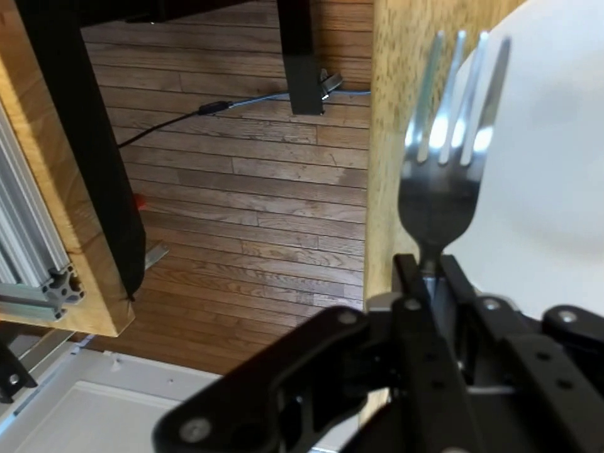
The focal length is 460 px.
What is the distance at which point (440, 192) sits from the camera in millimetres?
164

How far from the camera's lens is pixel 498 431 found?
0.082 meters

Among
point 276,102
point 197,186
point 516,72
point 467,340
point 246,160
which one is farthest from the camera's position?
point 197,186

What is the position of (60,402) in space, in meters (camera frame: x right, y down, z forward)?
(-0.990, 0.730, 2.005)

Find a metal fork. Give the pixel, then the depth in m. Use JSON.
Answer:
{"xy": [440, 204], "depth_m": 0.164}

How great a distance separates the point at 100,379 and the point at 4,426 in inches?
13.94

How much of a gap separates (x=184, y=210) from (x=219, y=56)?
54.0 centimetres

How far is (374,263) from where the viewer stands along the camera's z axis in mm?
279

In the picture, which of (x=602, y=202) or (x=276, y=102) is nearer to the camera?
(x=602, y=202)

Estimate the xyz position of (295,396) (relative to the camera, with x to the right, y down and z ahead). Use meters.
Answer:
(-0.001, 0.036, 0.098)

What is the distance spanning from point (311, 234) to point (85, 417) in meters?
1.257

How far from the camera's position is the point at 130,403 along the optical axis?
1980 millimetres

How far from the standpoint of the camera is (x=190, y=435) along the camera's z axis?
8.4 cm

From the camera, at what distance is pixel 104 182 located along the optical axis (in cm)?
45.6

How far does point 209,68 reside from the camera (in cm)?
128.5

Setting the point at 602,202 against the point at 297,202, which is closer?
the point at 602,202

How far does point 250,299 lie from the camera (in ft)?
5.646

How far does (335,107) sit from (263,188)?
354 mm
